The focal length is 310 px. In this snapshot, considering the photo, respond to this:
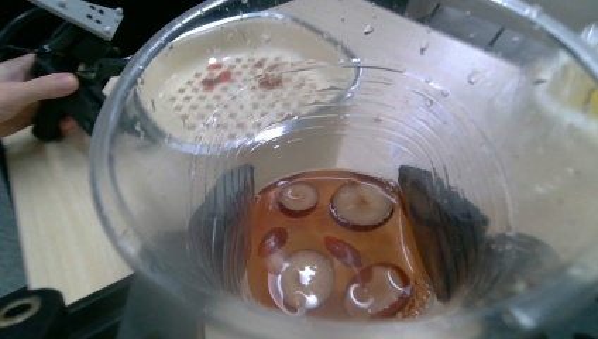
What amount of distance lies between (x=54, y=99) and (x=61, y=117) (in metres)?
0.03

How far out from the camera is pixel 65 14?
10.85 inches

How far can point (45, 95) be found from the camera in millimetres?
285

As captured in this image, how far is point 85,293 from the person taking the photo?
0.793 ft

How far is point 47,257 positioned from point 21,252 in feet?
0.08

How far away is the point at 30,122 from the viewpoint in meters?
0.33

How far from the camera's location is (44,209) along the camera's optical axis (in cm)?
29.3

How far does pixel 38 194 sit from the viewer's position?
305mm

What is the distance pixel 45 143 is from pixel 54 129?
2.7 cm

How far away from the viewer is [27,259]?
0.857 feet

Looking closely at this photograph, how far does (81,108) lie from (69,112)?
0.046ft

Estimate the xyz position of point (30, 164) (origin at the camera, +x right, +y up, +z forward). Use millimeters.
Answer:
(-291, 5, 330)

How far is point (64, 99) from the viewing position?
0.30m

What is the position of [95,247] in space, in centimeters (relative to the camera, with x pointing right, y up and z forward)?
(-17.9, -6.9, 26.8)
